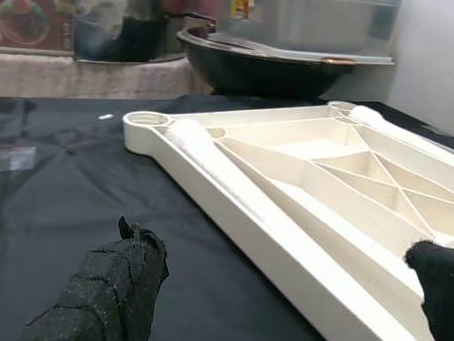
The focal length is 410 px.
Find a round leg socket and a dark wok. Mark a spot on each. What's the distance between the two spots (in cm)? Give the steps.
Round leg socket: pixel (145, 119), depth ≈ 43.7 cm
Dark wok: pixel (261, 64), depth ≈ 65.4 cm
Offset in the image plane ≈ 17.7 cm
Depth offset = 65.4 - 43.7 = 21.7 cm
Distance = sqrt(offset in the image plane^2 + depth offset^2) = sqrt(17.7^2 + 21.7^2) = 28.0 cm
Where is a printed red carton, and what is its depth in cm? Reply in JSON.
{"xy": [16, 4], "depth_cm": 73.7}
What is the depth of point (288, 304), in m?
0.26
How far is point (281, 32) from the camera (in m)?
0.64
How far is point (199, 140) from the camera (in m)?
0.39
